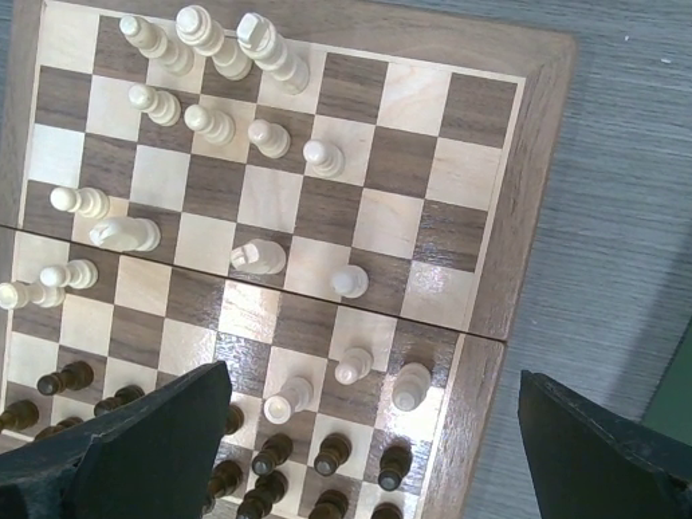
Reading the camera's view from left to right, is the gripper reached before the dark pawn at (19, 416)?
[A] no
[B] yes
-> A
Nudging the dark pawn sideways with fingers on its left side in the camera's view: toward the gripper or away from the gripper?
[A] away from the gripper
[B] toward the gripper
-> B
